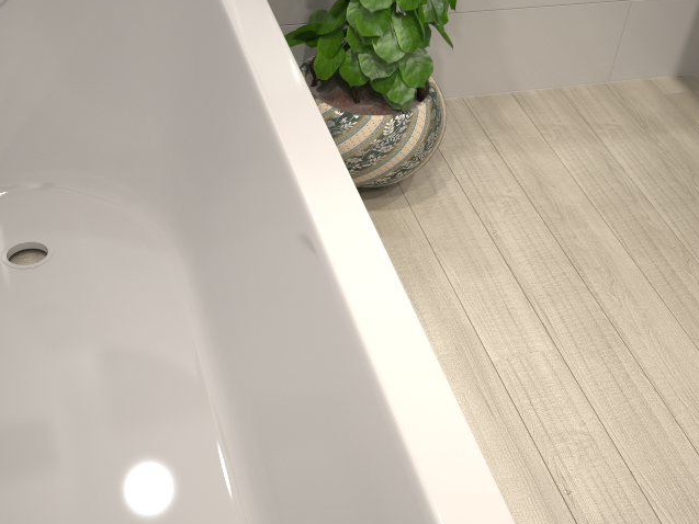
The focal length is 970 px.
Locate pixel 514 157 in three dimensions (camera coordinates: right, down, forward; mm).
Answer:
(453, -288, 2655)

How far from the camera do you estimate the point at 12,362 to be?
1.95 meters

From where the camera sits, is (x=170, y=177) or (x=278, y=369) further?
(x=170, y=177)

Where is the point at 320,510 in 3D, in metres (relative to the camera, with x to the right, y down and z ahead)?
(-0.04, 0.36, 1.40)

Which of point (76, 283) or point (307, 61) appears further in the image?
point (307, 61)

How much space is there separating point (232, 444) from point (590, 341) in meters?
0.85

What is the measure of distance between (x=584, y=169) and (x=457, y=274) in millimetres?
594

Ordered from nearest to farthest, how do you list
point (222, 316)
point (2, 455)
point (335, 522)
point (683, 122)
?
point (335, 522), point (2, 455), point (222, 316), point (683, 122)

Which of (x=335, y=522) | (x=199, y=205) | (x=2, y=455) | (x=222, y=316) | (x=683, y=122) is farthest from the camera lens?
(x=683, y=122)

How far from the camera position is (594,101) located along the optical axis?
9.50ft

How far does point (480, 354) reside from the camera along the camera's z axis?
6.92 ft

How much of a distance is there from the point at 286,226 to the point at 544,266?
1.04 metres

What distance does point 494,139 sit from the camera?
271 centimetres

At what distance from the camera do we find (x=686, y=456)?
1946 mm

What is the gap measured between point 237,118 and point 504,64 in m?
1.30

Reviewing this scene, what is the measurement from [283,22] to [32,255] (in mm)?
858

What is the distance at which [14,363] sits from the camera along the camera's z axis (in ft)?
6.40

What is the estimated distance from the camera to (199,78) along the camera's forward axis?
198 centimetres

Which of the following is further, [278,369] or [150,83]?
[150,83]

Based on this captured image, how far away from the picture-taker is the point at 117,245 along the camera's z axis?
7.31ft

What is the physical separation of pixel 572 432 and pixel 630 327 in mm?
361

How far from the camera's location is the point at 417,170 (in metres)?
2.41

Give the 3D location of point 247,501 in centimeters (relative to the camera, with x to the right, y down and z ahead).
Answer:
(-18, 43, 174)
